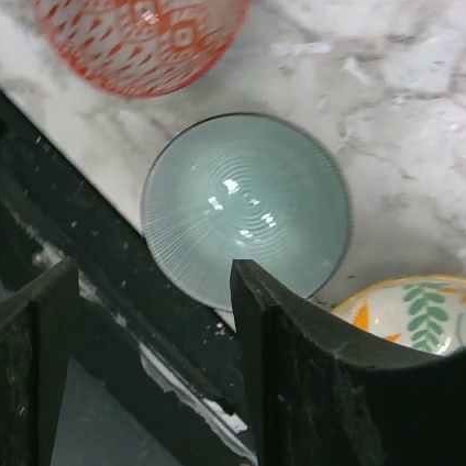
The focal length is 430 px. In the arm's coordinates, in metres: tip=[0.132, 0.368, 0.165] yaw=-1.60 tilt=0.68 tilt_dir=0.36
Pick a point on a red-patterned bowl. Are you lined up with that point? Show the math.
Red-patterned bowl: pixel (140, 7)
Where the gripper would land if lowered straight down: (223, 185)
Gap right in the image ≈ -0.054 m
Gap up in the image ≈ 0.108 m
Image right, in the arm's axes = (cos(yaw), sin(yaw)) = (cos(-1.60), sin(-1.60)) = (-0.029, -1.000)
Image up, in the arm's axes = (-sin(yaw), cos(yaw)) = (1.000, -0.029)
Move = gap right · image right + gap up · image up = -0.054 · (-0.029, -1.000) + 0.108 · (1.000, -0.029) = (0.110, 0.051) m
New position = tip + move = (0.132, 0.368) + (0.110, 0.051) = (0.242, 0.419) m
Length of the move = √(0.110² + 0.051²) = 0.121 m
Lined up (within 0.02 m)? 0.121 ≥ 0.02, so no
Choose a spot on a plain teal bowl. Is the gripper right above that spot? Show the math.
Plain teal bowl: pixel (247, 211)
Where the gripper would land if lowered straight down: (223, 185)
Gap right in the image ≈ 0.015 m
Gap up in the image ≈ -0.017 m
Image right, in the arm's axes = (cos(yaw), sin(yaw)) = (cos(-1.60), sin(-1.60)) = (-0.029, -1.000)
Image up, in the arm's axes = (-sin(yaw), cos(yaw)) = (1.000, -0.029)
Move = gap right · image right + gap up · image up = 0.015 · (-0.029, -1.000) + (-0.017) · (1.000, -0.029) = (-0.017, -0.015) m
New position = tip + move = (0.132, 0.368) + (-0.017, -0.015) = (0.115, 0.353) m
Length of the move = √((-0.017)² + (-0.015)²) = 0.023 m
Lined up (within 0.02 m)? 0.023 ≥ 0.02, so no
